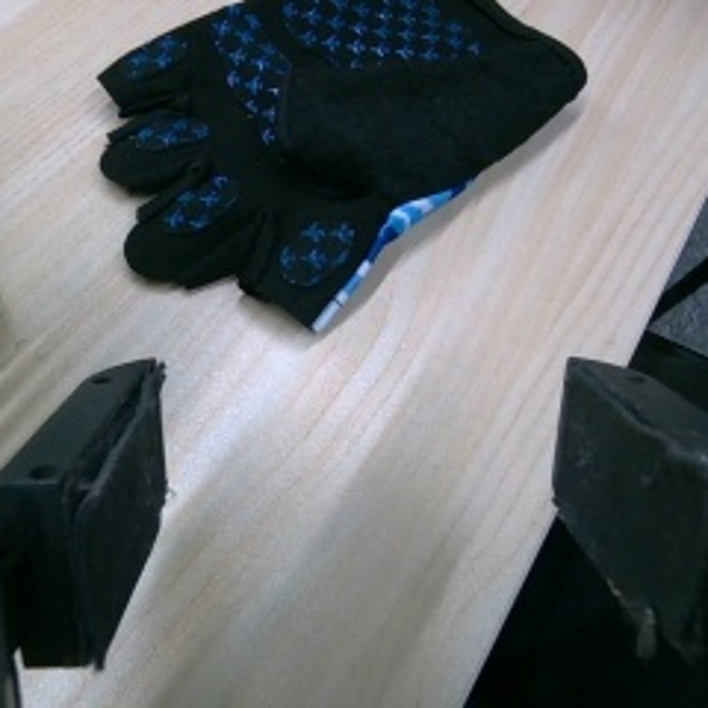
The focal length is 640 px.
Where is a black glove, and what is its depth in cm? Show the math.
Location: (334, 134)
Endpoints: (101, 163), (494, 163)
Apparent size = 494 - 101 = 393 px
Physical size ≈ 9.7 cm
Depth = focal length * physical size / apparent size = 640 * 9.7 / 393 = 15.8 cm
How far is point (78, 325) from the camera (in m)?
0.137
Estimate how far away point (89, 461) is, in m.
0.069
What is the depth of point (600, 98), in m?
0.183
